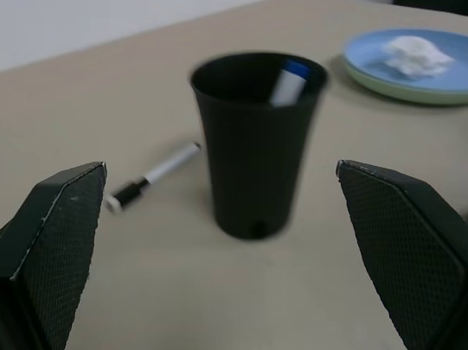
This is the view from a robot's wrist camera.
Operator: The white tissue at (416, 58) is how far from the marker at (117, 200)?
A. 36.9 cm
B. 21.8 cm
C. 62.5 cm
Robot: A
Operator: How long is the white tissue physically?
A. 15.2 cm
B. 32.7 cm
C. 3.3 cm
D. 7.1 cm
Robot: D
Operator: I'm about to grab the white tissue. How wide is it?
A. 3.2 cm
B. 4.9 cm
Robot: B
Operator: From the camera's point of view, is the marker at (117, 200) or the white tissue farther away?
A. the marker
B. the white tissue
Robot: B
